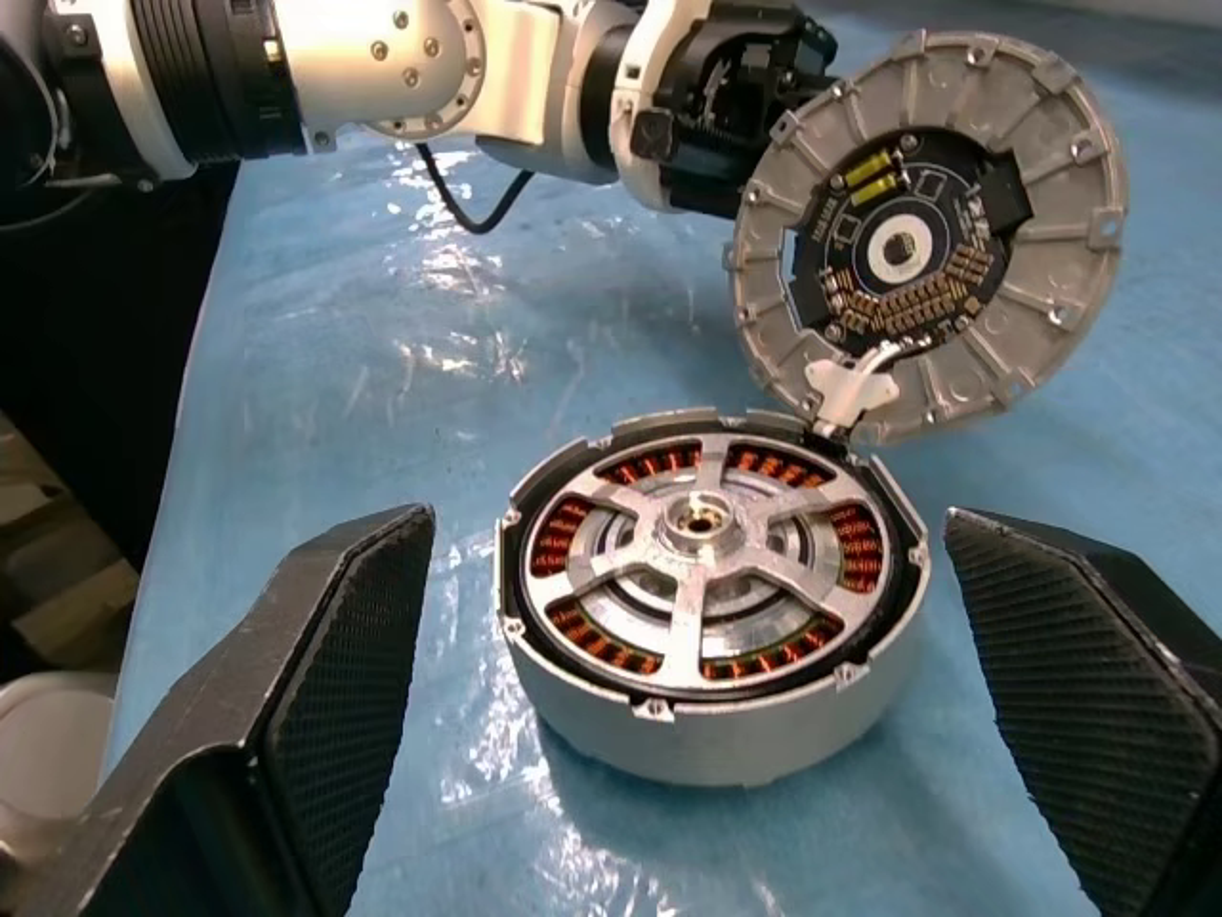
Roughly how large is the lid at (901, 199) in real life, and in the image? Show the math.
Real size ≈ 7.9 cm
Endpoints: (831, 87), (1023, 393)
Size in pixels = √((1023 − 831)² + (393 − 87)²) = 361 px
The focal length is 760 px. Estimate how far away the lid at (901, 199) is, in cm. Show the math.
Distance from the camera = focal length × real size ÷ size in pixels = 760 × 7.9 ÷ 361 = 16.6 cm
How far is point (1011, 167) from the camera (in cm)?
15.2
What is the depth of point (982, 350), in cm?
15.6
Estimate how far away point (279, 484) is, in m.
0.26
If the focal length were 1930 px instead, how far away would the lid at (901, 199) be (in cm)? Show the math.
Distance from the camera = focal length × real size ÷ size in pixels = 1930 × 7.9 ÷ 361 = 42.2 cm
